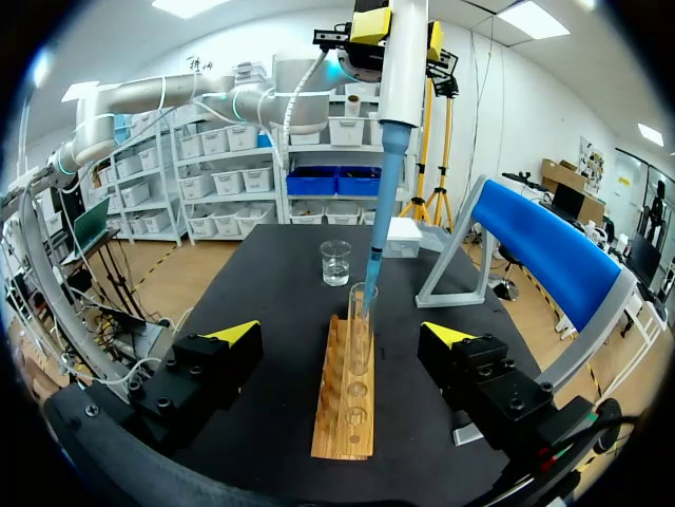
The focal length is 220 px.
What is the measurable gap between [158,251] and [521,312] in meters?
3.750

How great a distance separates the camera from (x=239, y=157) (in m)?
2.146

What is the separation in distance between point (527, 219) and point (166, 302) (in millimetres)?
2077

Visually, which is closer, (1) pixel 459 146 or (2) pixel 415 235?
(2) pixel 415 235

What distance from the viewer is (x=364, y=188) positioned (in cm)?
175.4

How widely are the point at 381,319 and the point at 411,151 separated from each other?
5.444 feet

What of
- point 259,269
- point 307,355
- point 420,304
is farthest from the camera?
point 259,269

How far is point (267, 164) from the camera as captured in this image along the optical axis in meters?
2.104

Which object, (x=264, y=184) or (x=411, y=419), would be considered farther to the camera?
(x=264, y=184)

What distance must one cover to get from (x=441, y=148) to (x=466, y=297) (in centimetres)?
217.8

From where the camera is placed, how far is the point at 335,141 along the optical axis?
160.6cm

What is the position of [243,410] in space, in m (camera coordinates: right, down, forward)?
(-0.141, 0.232, 0.231)

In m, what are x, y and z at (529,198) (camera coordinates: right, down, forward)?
(1.697, -0.444, 1.439)

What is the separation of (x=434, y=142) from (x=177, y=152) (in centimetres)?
282.0

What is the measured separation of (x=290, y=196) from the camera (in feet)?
6.097

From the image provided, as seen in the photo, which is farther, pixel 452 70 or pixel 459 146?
pixel 459 146

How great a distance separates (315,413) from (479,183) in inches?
16.58

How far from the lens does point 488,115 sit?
184.0 centimetres

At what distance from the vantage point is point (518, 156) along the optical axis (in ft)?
6.635

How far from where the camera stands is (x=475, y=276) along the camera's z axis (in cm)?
50.2

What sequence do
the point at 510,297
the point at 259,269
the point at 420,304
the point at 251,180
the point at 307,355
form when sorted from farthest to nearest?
1. the point at 251,180
2. the point at 510,297
3. the point at 259,269
4. the point at 420,304
5. the point at 307,355

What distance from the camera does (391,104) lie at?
100 mm

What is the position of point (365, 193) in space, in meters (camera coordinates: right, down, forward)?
(0.191, -0.437, 1.782)
